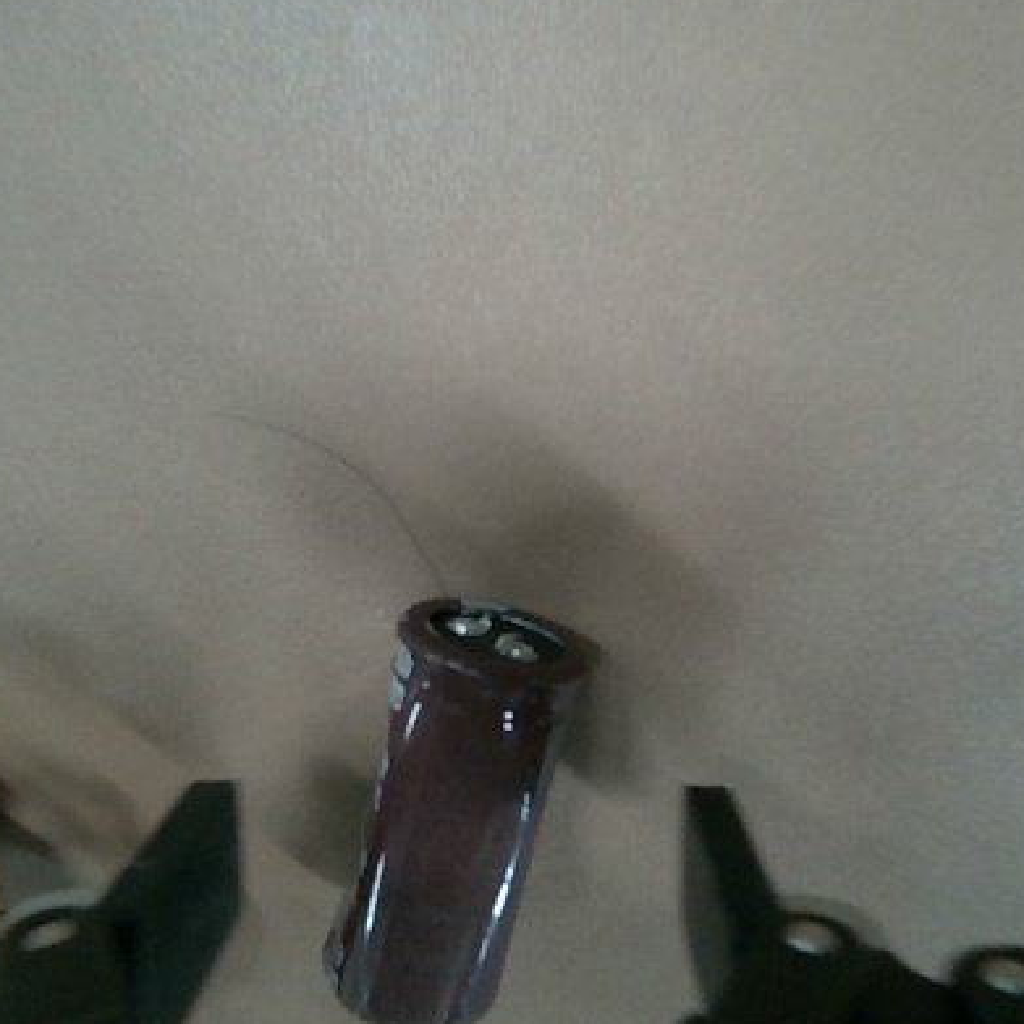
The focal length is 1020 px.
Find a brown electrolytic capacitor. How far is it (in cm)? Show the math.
Location: (488, 676)
Opposite edges: (373, 797), (532, 841)
Apparent span = √((532 - 373)² + (841 - 797)²) = 165 px
Real span ≈ 2.5 cm
Depth = focal length · real span / apparent span = 1020 · 2.5 / 165 = 15.5 cm
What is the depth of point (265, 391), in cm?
16.8
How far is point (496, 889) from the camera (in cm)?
15.4
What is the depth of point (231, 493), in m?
0.172
